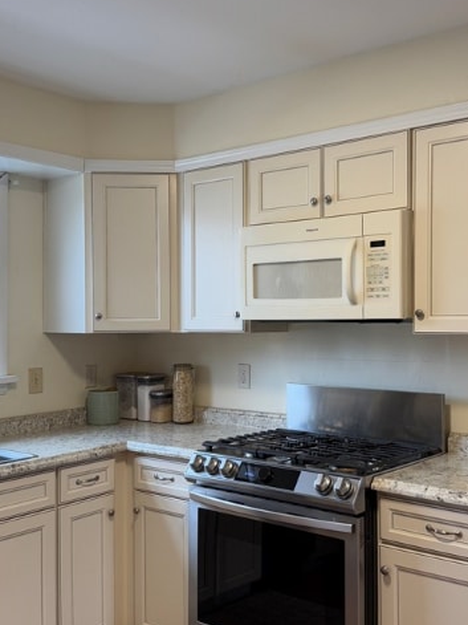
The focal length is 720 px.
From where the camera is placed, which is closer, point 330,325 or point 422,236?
point 422,236

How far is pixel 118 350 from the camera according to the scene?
3870 millimetres

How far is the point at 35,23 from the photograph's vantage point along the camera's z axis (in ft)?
8.24

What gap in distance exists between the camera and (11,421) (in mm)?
3305

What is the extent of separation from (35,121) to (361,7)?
1.53 m

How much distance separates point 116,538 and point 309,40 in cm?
216

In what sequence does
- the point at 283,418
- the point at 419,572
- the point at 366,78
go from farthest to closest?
the point at 283,418
the point at 366,78
the point at 419,572

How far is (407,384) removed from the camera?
115 inches

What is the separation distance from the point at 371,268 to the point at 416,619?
120 centimetres

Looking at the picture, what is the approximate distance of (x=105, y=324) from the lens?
132 inches

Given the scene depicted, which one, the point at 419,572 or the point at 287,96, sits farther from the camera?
the point at 287,96

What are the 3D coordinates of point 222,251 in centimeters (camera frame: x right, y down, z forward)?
(-5, -27, 321)

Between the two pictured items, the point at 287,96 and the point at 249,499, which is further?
the point at 287,96

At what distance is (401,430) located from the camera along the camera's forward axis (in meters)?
2.86

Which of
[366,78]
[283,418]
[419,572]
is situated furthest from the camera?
[283,418]

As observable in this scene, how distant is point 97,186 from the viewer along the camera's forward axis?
3.36 metres

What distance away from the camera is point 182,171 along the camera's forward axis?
133 inches

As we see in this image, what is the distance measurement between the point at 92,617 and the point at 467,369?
183 centimetres

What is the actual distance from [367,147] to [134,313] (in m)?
1.32

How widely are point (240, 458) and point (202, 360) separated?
110cm

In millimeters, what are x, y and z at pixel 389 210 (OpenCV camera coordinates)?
(568, -373, 2631)

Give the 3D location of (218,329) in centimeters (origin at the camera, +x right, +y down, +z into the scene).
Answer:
(-7, 8, 322)

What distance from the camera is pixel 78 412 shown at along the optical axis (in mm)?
3621
